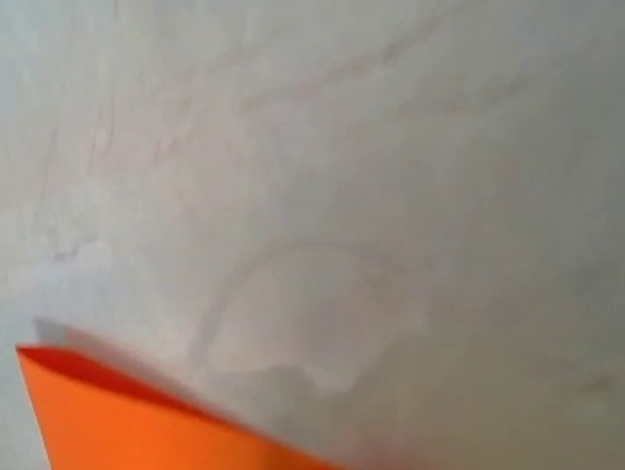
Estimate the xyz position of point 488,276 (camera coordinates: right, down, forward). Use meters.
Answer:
(0.014, 0.004, 0.059)

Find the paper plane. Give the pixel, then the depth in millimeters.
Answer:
[161,465], 99 millimeters

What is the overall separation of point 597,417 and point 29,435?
12.4cm

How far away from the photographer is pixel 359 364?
0.071 m

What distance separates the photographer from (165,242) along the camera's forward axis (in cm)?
8.8

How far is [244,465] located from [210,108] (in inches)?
1.75

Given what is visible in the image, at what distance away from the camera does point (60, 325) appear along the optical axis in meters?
0.115

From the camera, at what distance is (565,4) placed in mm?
49

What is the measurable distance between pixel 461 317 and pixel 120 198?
0.050 m

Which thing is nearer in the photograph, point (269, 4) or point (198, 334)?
point (269, 4)

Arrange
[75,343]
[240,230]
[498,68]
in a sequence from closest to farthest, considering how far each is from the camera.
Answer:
[498,68], [240,230], [75,343]

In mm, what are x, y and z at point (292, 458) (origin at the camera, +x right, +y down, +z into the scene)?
(-2, 27, 82)

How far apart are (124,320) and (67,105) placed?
0.103 ft

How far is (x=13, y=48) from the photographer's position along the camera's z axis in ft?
0.323

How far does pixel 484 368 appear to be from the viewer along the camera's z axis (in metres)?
0.061

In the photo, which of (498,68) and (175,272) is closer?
(498,68)

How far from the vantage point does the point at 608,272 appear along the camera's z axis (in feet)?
0.171

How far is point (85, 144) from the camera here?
93mm
